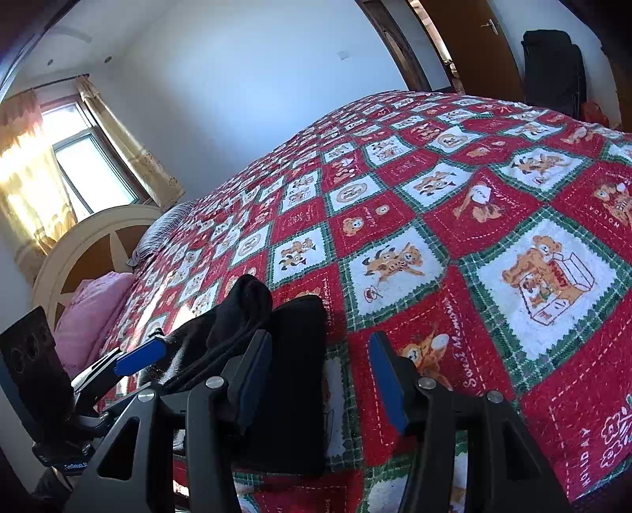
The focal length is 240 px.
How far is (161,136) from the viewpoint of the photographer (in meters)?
1.86

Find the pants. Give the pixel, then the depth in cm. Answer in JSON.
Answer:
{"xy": [284, 355], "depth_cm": 15.9}

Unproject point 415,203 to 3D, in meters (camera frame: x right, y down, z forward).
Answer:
(0.106, -0.074, 0.243)

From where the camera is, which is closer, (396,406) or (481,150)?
(396,406)

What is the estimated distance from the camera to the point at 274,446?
113 mm

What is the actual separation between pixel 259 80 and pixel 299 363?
97.07 inches

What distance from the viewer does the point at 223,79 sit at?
163.6cm

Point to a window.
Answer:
[87,169]

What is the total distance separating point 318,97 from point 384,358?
7.986 ft

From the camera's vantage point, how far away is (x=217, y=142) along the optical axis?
80.36 inches

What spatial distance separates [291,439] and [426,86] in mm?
4479

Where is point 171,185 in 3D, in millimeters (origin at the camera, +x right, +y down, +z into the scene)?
(-1265, -742, 1718)

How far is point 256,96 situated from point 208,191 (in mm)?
1135

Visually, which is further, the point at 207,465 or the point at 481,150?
the point at 481,150

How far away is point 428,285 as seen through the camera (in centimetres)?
16.0

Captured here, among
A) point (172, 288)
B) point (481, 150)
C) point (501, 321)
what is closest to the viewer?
point (501, 321)

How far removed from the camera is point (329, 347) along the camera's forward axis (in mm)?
177

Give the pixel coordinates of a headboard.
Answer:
(79, 253)

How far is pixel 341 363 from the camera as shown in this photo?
161mm

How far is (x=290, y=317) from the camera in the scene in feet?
0.60
